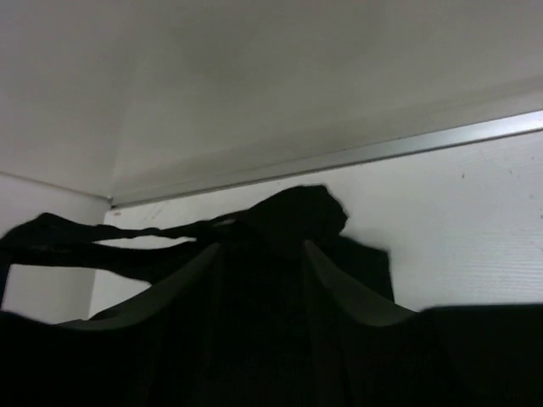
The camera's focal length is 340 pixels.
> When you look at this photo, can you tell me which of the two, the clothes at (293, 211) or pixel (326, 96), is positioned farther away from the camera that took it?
the clothes at (293, 211)
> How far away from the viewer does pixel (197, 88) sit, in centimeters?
34.6 cm
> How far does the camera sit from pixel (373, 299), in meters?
0.084 m
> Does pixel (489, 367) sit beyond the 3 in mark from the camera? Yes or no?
no
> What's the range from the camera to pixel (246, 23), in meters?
0.253 m
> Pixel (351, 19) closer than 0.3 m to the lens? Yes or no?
yes
